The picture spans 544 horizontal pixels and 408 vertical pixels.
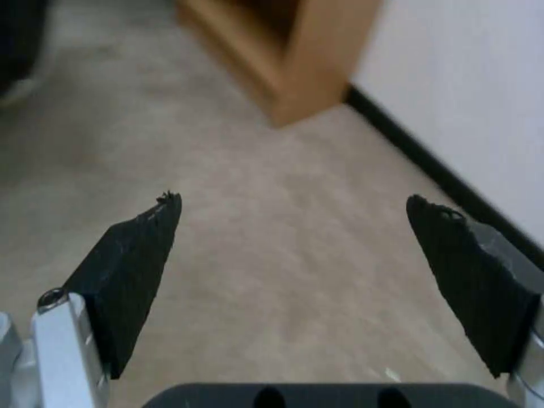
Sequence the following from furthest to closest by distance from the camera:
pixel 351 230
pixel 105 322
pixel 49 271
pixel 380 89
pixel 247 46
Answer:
pixel 380 89
pixel 247 46
pixel 351 230
pixel 49 271
pixel 105 322

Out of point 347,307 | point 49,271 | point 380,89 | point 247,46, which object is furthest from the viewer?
point 380,89

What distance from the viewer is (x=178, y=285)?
1.114 ft

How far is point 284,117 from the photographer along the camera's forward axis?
0.60 m

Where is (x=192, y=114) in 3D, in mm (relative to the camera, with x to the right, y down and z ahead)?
(-155, -133, 539)

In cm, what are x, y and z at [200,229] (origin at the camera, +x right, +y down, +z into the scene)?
(-10.3, 2.6, 39.6)

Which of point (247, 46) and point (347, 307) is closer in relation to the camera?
point (347, 307)

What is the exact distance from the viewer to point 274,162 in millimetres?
539

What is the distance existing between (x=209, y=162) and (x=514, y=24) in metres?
0.64

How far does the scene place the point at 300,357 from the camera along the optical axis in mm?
339

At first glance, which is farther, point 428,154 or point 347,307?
point 428,154

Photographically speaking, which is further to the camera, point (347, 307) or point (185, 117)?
point (185, 117)

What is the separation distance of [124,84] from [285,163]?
0.33 meters

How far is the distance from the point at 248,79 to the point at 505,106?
22.38 inches

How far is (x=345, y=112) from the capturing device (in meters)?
0.76

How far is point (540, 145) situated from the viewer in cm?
57.0

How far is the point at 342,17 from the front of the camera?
21.77 inches

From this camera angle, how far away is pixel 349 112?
0.77 metres

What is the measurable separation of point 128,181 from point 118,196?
0.03 meters

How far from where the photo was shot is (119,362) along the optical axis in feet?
0.26

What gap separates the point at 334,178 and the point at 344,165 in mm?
54

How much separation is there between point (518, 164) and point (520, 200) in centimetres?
6.3

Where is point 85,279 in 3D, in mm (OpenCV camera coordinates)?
(-50, 15, 74)
